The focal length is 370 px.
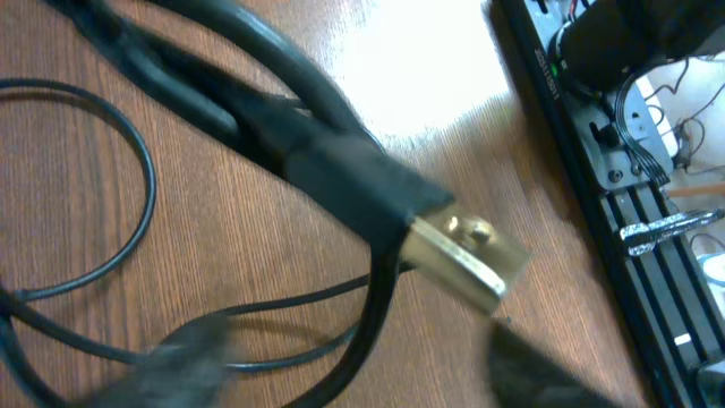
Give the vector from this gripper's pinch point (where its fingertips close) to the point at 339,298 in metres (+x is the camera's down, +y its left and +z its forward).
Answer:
(0.029, 0.015, 0.149)

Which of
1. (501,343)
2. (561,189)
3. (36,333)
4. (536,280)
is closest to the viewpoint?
(501,343)

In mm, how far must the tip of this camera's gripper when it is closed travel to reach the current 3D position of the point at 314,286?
153

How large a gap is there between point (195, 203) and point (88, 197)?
0.065 meters

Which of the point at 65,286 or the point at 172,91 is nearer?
the point at 172,91

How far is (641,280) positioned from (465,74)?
0.205 meters

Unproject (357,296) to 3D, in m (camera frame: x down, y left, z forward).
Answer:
(0.061, 0.004, 0.247)

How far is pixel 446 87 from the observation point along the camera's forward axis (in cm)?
29.6

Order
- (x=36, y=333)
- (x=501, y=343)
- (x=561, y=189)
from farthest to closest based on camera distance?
(x=561, y=189) > (x=36, y=333) > (x=501, y=343)

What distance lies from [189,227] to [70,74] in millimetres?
136

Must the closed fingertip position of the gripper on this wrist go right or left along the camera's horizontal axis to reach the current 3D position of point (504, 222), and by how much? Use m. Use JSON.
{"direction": "right", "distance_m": 0.107}

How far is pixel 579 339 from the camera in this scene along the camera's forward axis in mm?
265

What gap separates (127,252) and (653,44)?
0.349 meters

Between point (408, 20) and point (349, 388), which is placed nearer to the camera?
point (349, 388)

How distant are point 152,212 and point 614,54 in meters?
0.323

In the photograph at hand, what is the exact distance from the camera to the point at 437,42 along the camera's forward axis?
0.305 m

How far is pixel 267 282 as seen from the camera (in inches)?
9.44

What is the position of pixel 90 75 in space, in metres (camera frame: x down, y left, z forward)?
(-0.089, 0.189, 0.252)

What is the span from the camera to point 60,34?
25.5 cm

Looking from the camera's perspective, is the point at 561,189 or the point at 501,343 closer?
the point at 501,343

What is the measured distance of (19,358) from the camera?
8.20 inches

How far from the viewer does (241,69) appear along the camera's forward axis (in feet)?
0.891

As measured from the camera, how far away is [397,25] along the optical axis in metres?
0.302

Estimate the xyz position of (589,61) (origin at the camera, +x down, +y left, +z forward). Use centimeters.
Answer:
(-10.1, -16.0, 25.8)

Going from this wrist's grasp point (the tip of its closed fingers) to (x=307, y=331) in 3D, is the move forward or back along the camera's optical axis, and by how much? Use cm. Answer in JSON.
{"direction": "forward", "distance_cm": 14.2}

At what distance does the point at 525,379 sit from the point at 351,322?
0.580 ft

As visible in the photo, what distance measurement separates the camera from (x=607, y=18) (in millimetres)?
234
